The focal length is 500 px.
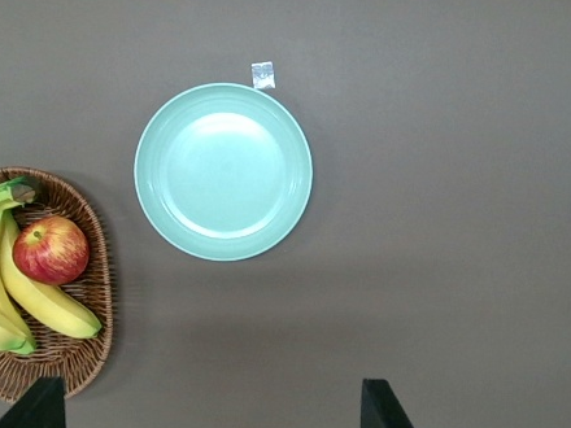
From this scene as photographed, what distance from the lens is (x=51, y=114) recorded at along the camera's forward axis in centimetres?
56.6

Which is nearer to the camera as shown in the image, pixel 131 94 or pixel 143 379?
pixel 131 94

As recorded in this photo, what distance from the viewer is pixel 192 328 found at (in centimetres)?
59.9

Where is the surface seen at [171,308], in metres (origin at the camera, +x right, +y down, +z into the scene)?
(-0.136, 0.112, 0.596)

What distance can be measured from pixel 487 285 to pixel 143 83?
45.8 centimetres

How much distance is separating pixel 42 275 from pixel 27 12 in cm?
30.5

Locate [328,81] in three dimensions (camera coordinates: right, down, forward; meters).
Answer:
(0.048, -0.149, 0.565)

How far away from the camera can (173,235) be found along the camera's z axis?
569 millimetres

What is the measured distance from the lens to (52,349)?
603mm

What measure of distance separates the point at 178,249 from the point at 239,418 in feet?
0.718

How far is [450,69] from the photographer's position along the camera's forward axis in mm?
565

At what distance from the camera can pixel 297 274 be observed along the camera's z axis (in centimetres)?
59.1

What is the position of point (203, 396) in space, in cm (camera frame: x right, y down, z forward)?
(-10.1, 22.1, 60.9)

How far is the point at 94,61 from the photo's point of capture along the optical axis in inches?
22.02

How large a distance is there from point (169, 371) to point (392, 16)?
0.487 m

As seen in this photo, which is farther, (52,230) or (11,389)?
(11,389)

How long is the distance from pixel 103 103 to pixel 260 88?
183 millimetres

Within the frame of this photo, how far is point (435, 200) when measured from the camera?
58.2 cm

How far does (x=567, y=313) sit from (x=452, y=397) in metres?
0.163

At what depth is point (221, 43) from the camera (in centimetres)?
55.8
